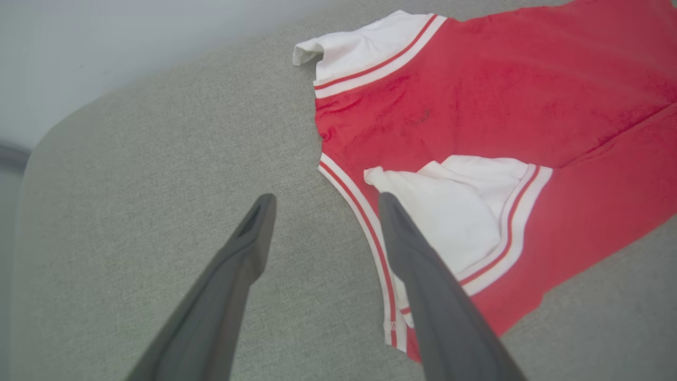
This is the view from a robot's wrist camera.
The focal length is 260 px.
> the camera and the point at (440, 231) less than 10 inches apart?
yes
> The point at (169, 364) and the point at (292, 141): how much farther off is the second one? No need to be exact.
8 inches
> which one is more distant the point at (442, 245) or the point at (271, 108)
the point at (271, 108)
> what's the real distance the point at (375, 110) to the point at (292, 141)
No need to be exact.
3 inches
> what is distance between the point at (109, 197) and the point at (440, 231)
No need to be exact.
12 inches
> how far away is the point at (271, 108) from the point at (169, 364)
No need to be exact.
10 inches
> Compute the depth of the point at (375, 110) in camera coordinates. No need to be exact.
10 inches
